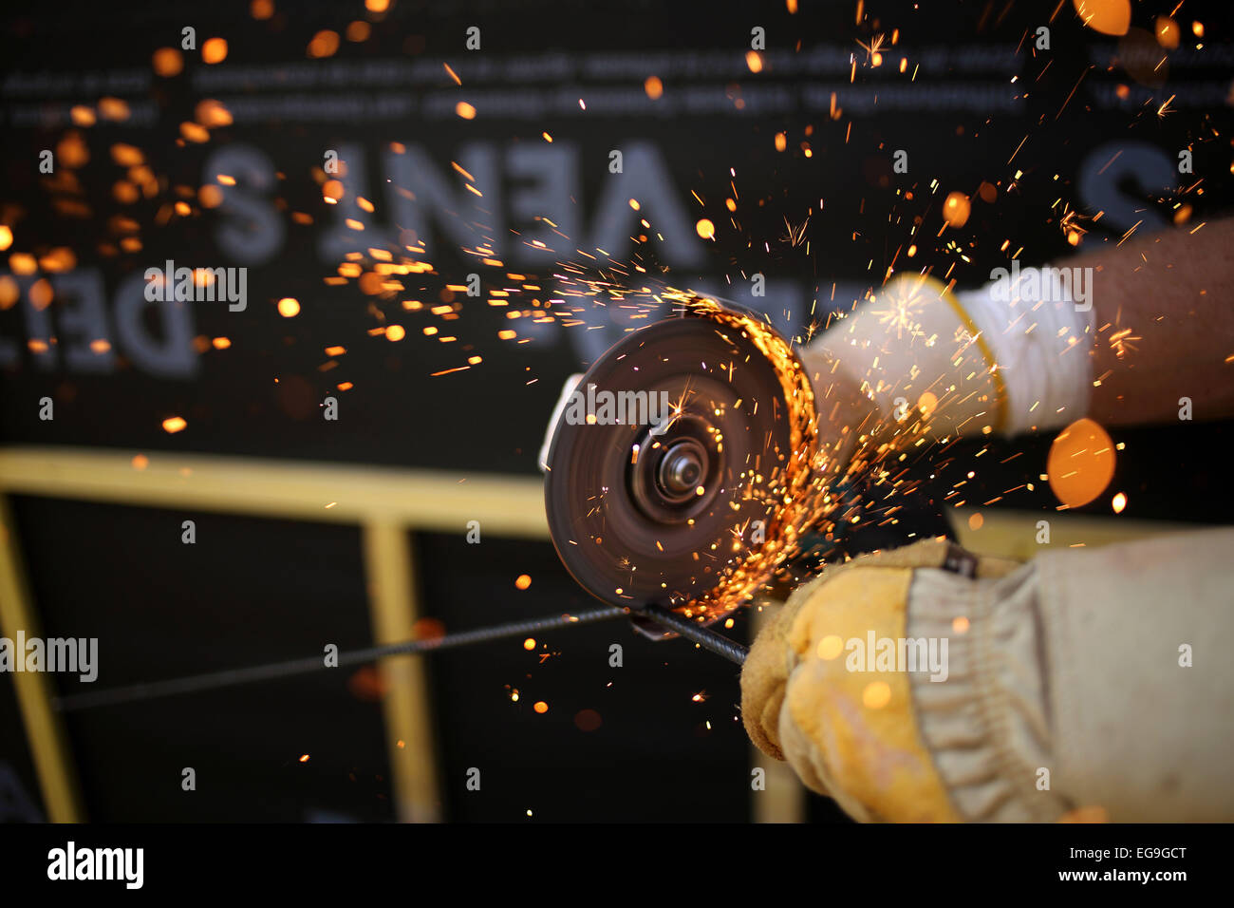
The estimated width of the spinning grinding disc @ 682,463 is 13.1 cm.
